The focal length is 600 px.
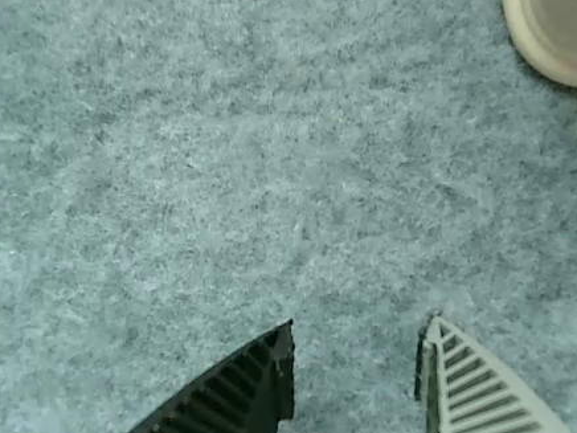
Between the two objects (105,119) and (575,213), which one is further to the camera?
(105,119)

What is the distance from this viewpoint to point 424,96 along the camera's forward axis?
12.8cm

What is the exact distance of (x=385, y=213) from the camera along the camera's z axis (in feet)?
0.414

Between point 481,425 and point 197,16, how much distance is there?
4.10 inches

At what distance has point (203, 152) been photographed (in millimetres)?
136

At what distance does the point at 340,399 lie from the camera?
0.123 m

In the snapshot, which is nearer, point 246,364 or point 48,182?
point 246,364

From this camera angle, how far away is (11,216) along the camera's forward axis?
144mm

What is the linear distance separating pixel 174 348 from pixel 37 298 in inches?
1.36

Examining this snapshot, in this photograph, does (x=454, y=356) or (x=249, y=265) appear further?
(x=249, y=265)

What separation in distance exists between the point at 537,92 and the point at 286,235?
0.060 meters

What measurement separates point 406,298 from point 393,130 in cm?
3.6

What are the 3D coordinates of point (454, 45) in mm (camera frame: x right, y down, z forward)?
(35, -36, 128)

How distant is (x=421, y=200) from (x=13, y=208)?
93mm

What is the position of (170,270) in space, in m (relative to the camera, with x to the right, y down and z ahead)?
(-0.026, 0.012, 0.134)

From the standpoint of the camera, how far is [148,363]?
5.22 inches

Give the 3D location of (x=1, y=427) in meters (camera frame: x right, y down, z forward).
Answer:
(-0.065, 0.048, 0.138)

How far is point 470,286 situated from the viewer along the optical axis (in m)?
0.121

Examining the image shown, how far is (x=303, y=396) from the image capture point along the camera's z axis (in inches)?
4.91

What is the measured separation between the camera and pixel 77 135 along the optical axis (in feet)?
0.466
